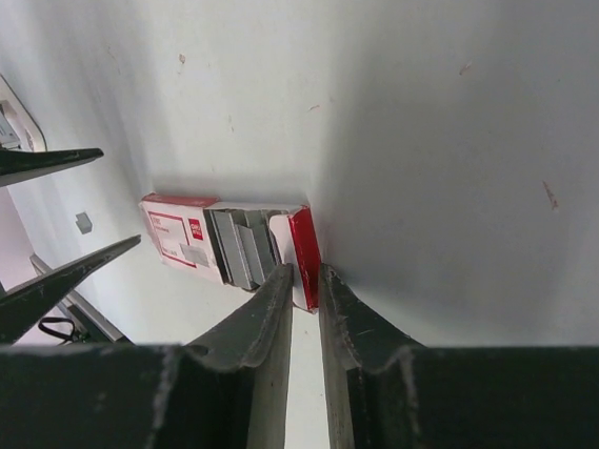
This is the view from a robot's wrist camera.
the surface at column 254, row 352 depth: 7.0 centimetres
the surface at column 117, row 164 depth: 26.0 centimetres
the surface at column 514, row 178 depth: 8.7 centimetres
the surface at column 491, row 301 depth: 10.2 centimetres
the surface at column 136, row 99 depth: 20.8 centimetres
the surface at column 166, row 14 depth: 16.1 centimetres
